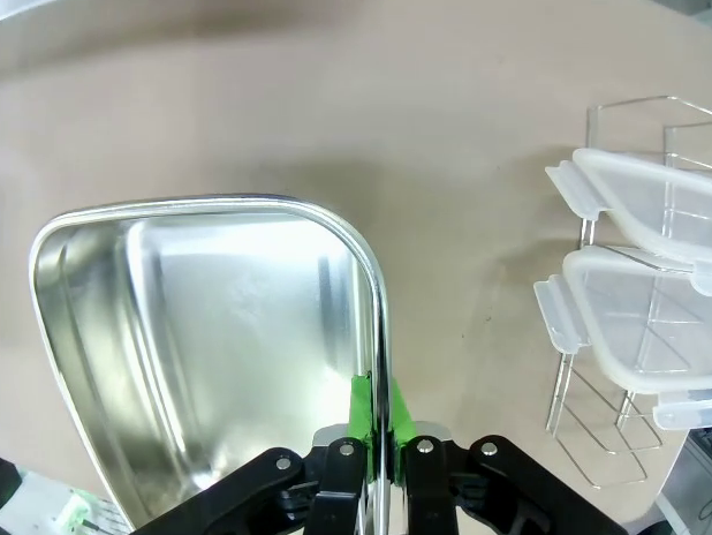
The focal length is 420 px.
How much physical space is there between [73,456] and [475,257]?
528 mm

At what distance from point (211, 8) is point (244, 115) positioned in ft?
0.34

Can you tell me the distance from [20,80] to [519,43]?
1.568ft

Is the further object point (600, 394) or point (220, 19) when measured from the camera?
point (600, 394)

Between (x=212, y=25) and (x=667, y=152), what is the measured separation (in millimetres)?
406

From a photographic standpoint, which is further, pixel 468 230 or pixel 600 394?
pixel 600 394

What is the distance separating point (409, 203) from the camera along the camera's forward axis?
0.32m

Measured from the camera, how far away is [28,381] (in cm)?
38.6

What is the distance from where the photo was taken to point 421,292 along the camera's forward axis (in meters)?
0.33

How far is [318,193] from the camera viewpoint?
0.32 meters

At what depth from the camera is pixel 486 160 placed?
30.5 centimetres

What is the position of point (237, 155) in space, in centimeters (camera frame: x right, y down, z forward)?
(-9.3, -8.9, 31.4)

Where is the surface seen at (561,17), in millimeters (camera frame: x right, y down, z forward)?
(170, -206, 272)

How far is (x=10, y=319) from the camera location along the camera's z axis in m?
0.36

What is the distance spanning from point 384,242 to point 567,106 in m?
0.19

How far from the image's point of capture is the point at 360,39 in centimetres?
28.8

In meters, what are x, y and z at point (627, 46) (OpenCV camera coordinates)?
(0.236, -0.192, 0.272)

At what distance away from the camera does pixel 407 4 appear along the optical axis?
0.915ft

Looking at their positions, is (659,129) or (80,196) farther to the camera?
(80,196)

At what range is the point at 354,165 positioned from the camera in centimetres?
31.2

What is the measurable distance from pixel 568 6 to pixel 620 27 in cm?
5.3
